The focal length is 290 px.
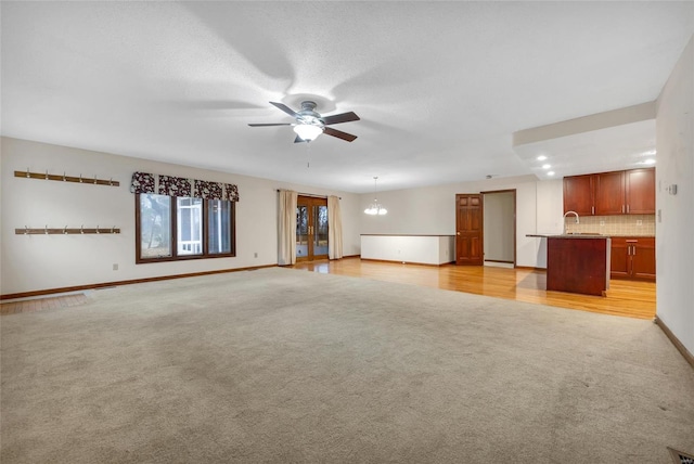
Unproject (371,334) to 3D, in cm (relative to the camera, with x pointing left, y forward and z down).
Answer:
(-24, 290, 102)

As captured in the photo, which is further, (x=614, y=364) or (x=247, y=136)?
(x=247, y=136)

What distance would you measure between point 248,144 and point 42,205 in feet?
11.7

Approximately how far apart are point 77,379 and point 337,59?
3115mm

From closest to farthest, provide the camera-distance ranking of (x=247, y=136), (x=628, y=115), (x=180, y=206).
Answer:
(x=628, y=115) → (x=247, y=136) → (x=180, y=206)

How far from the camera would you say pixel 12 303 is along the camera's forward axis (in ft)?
14.5

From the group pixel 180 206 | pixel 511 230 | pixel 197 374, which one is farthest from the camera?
pixel 511 230

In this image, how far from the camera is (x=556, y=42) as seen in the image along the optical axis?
7.47 feet

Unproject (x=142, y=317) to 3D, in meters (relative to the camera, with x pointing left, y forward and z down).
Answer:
(2.45, 3.51, 1.02)

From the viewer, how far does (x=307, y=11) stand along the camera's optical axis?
6.46ft

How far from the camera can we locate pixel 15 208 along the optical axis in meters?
4.63

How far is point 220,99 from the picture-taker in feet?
10.6

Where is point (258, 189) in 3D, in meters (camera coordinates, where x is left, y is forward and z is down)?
(2.46, 8.12, -1.19)

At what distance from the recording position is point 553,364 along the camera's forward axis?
223cm

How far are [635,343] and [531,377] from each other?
1.47m

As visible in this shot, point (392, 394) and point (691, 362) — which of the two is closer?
point (392, 394)

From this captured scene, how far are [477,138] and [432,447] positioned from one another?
4.44m

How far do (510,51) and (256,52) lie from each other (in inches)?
81.6

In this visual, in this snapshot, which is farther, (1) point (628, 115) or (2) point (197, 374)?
(1) point (628, 115)

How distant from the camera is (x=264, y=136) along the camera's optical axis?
452 centimetres

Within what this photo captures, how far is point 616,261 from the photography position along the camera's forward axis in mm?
6070

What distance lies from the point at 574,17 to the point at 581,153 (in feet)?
11.5

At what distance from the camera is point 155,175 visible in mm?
6129
